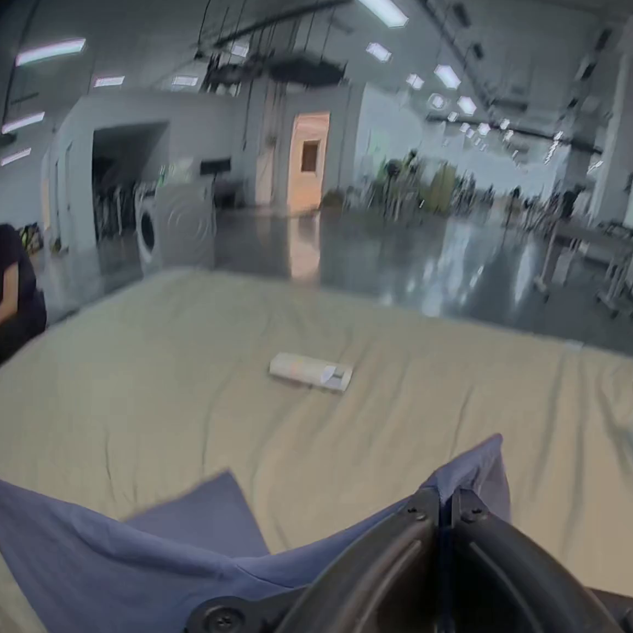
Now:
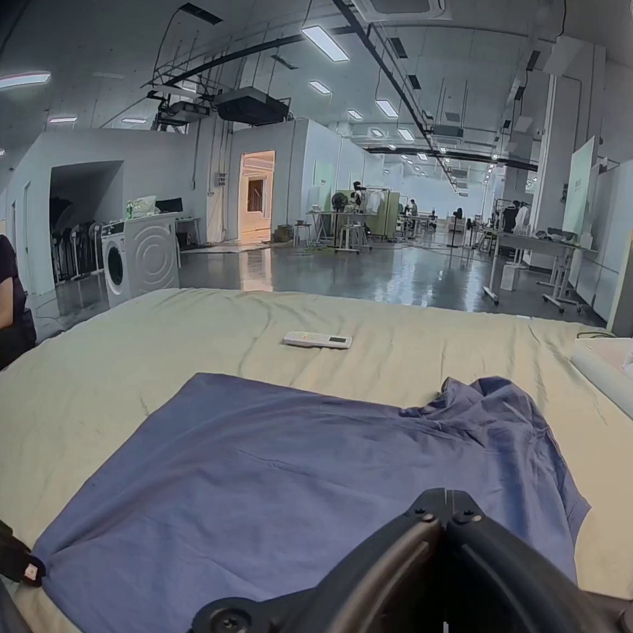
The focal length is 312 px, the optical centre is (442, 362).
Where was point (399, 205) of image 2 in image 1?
[455, 178]
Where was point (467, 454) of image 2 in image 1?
hidden
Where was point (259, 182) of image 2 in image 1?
[314, 143]
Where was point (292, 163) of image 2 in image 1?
[347, 127]
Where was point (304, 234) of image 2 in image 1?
[354, 201]
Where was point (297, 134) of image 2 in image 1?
[352, 98]
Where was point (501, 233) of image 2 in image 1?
[558, 219]
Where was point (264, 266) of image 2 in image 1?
[314, 230]
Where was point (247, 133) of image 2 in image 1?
[301, 95]
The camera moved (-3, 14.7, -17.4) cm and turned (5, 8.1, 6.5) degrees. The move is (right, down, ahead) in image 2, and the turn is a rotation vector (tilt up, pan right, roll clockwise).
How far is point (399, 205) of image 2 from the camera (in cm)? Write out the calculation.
Same point in image 1: (455, 178)
Lens distortion: too large to triangulate
Estimated depth ~ 617.2 cm
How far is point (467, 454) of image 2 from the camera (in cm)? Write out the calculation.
Same point in image 1: hidden, so can't triangulate
Estimated depth ~ 42.1 cm
